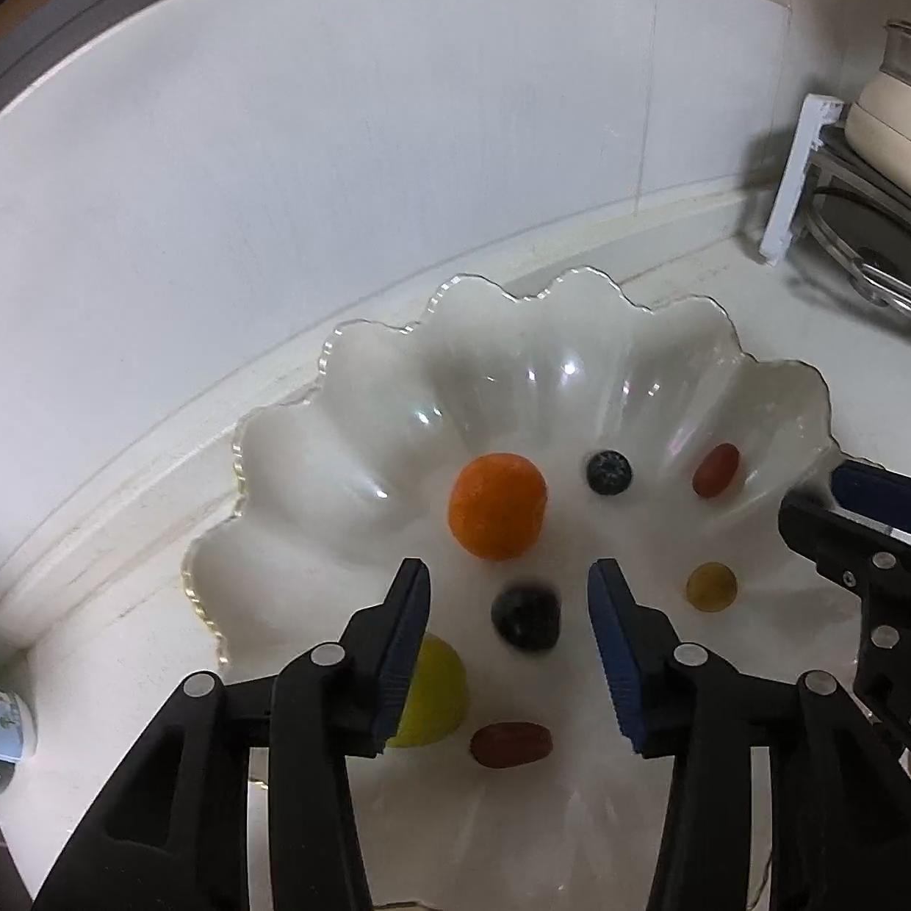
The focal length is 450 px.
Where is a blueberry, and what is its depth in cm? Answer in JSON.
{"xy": [608, 472], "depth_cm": 20.7}
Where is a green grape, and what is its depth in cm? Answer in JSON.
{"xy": [433, 690], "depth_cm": 14.0}
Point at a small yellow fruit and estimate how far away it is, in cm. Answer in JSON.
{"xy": [712, 585], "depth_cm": 17.5}
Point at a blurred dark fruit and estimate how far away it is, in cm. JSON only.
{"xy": [525, 615], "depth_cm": 16.9}
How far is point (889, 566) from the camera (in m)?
0.083
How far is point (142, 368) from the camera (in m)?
0.161
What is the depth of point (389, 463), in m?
0.213
